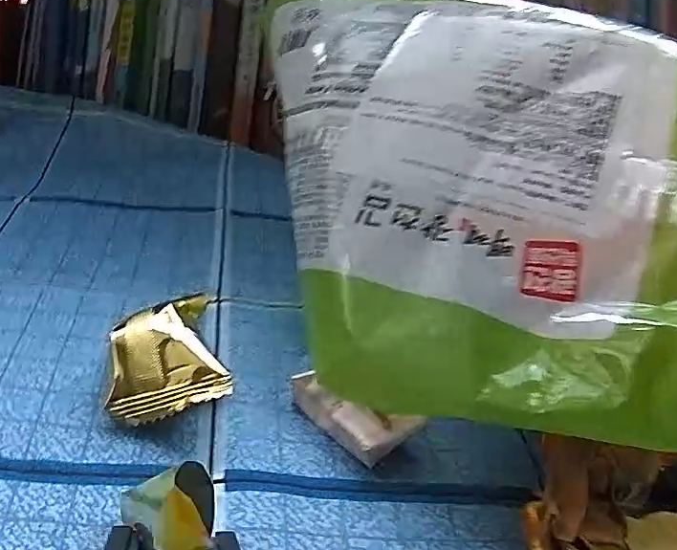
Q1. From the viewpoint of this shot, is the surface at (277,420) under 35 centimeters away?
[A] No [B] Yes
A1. [B]

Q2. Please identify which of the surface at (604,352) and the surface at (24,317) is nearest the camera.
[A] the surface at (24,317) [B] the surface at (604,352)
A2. [B]

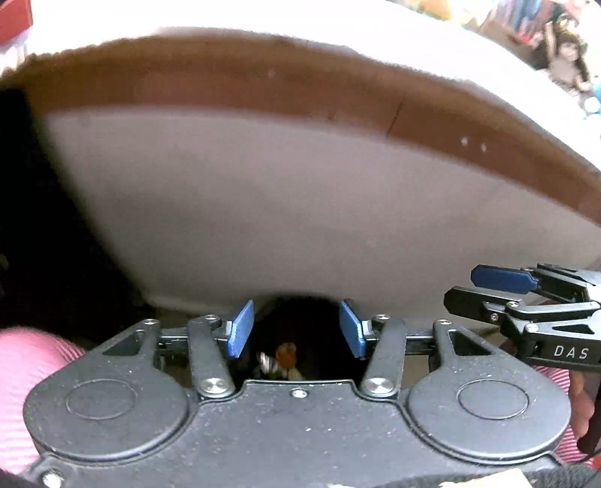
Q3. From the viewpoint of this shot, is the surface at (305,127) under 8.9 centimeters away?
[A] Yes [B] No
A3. [B]

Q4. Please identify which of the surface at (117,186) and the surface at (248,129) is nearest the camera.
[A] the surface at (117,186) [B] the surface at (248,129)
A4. [B]

